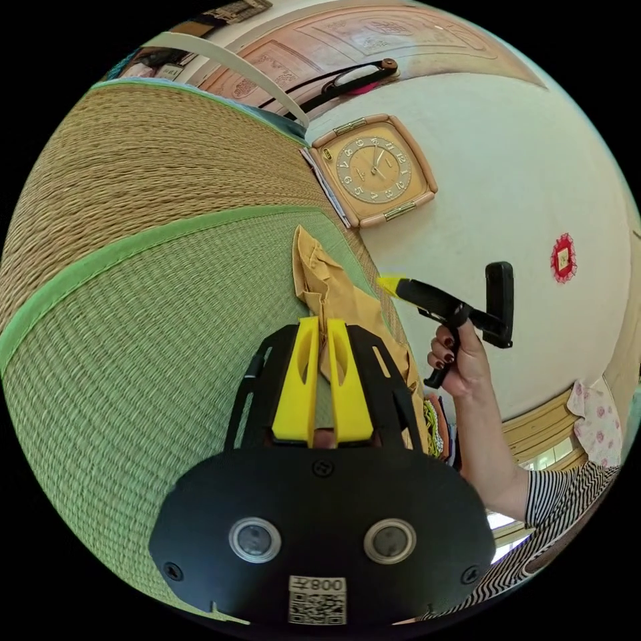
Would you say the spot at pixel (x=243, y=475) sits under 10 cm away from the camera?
yes

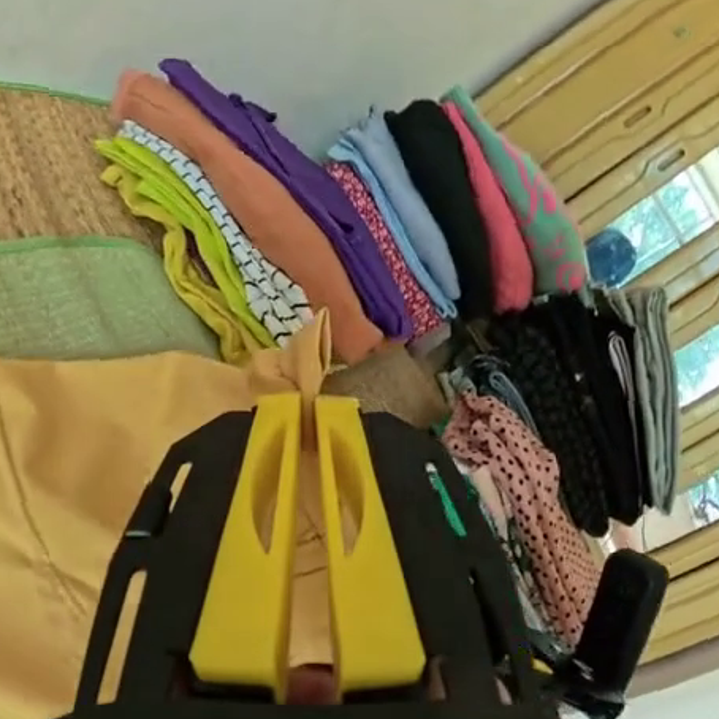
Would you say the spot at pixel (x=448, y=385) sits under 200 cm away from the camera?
yes

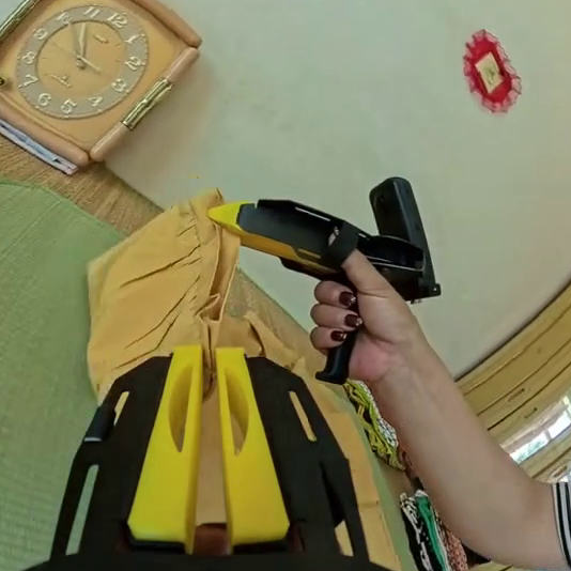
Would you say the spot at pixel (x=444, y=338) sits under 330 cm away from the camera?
yes

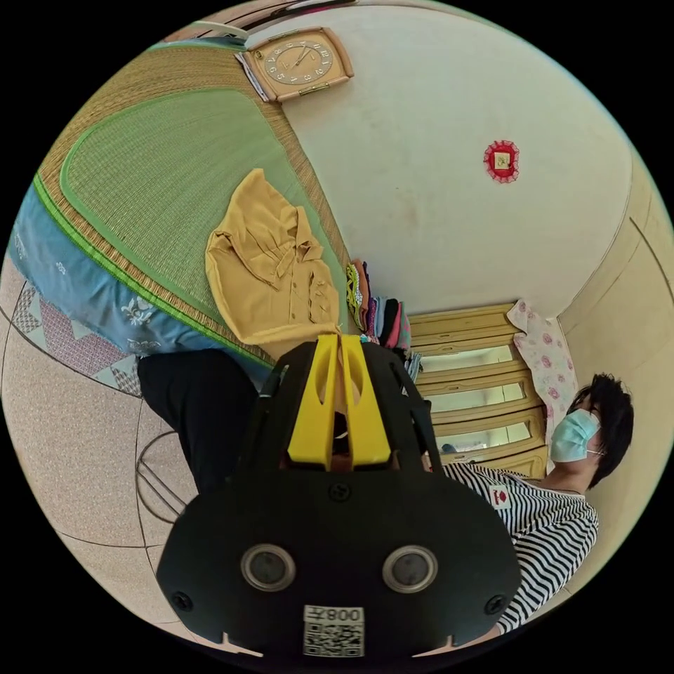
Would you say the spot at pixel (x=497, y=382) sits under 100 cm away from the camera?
no

